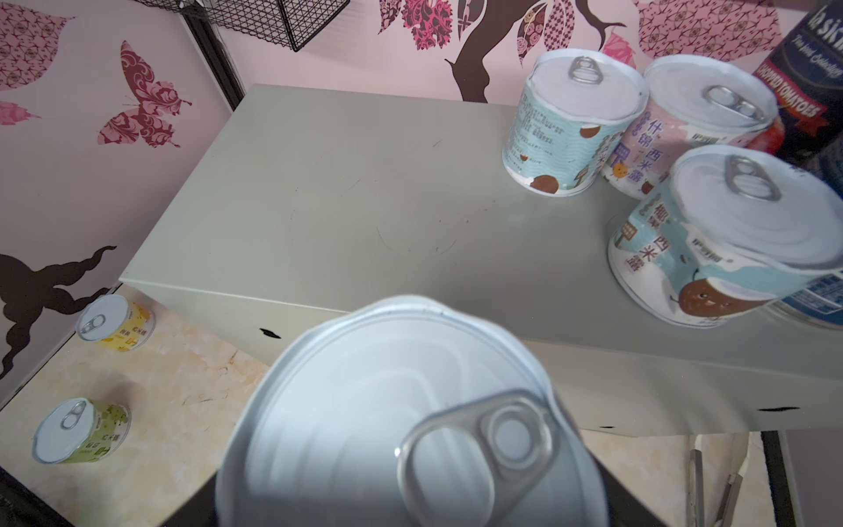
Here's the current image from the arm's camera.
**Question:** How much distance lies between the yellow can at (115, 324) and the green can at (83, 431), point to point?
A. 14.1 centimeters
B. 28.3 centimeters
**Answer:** A

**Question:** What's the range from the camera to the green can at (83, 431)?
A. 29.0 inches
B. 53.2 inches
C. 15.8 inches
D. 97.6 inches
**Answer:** C

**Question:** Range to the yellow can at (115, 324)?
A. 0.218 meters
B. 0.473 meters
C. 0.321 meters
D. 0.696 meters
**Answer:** B

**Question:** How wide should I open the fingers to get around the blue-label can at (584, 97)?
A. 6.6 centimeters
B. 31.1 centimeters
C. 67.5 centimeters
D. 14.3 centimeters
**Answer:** A

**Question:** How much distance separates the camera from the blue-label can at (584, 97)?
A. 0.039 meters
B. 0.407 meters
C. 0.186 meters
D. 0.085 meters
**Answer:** C

